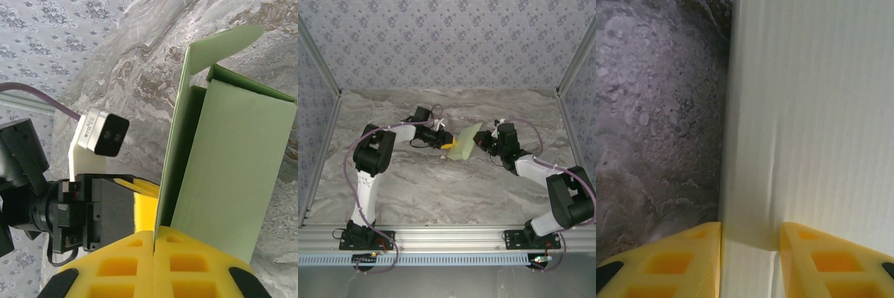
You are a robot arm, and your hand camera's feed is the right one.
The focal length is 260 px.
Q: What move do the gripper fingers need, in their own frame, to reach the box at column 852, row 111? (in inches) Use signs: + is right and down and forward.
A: (1.3, -1.6, 0.7)
